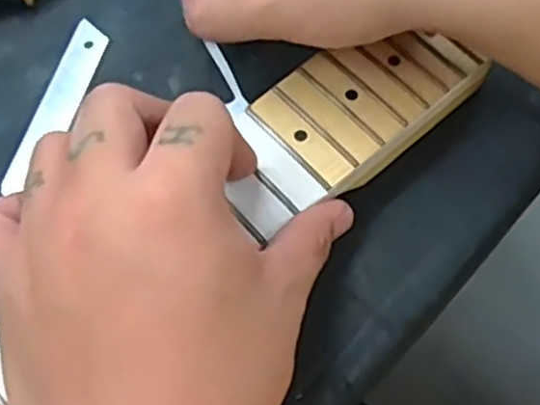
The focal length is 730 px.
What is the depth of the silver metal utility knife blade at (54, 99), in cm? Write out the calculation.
Edge pixels: (92, 24), (9, 195)
True size ~ 9.2 cm
Apparent size = sqrt((92 - 9)**2 + (195 - 24)**2) = 190 px
Distance from the camera = focal length * true size / apparent size = 730 * 9.2 / 190 = 35.3 cm
